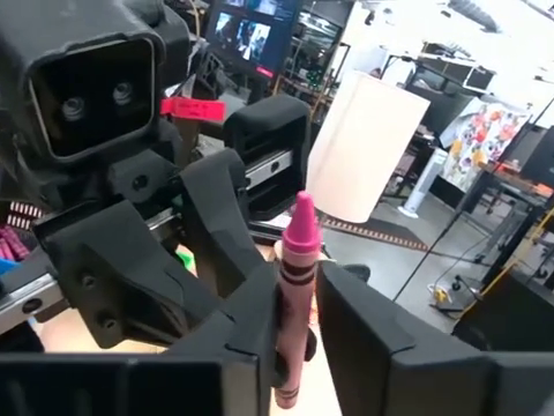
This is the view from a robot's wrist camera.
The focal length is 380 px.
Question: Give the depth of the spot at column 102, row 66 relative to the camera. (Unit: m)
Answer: 0.123 meters

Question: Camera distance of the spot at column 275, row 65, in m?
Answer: 1.067 meters

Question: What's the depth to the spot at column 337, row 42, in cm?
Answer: 466.5 centimeters

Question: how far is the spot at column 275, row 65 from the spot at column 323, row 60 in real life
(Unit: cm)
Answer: 394.2 centimeters

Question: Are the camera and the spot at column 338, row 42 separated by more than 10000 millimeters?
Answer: No

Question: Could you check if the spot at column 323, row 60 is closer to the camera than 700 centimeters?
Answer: Yes

